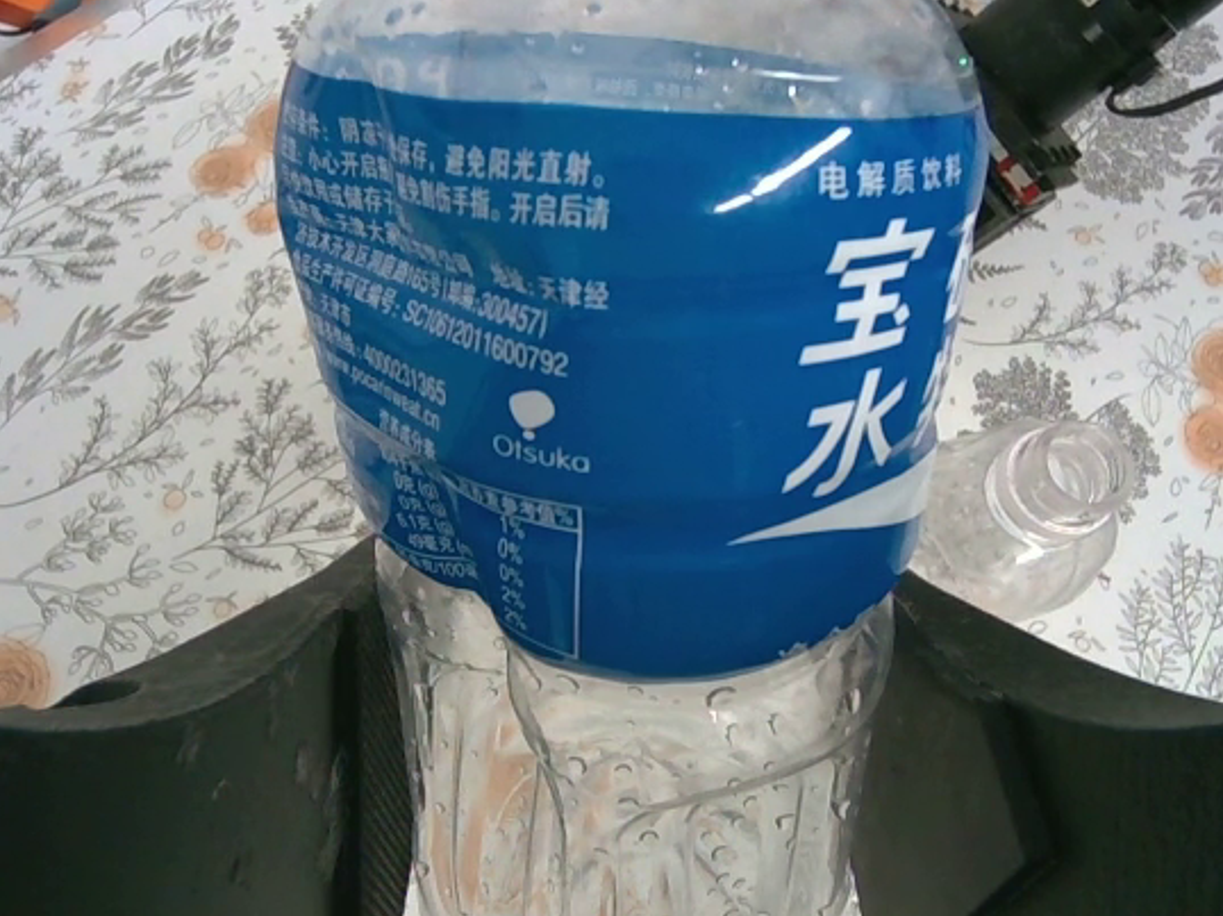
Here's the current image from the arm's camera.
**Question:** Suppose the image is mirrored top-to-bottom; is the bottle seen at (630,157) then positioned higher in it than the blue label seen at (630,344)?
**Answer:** no

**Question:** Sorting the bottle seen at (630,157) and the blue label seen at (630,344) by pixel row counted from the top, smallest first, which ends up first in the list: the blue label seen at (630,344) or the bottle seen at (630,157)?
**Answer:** the bottle

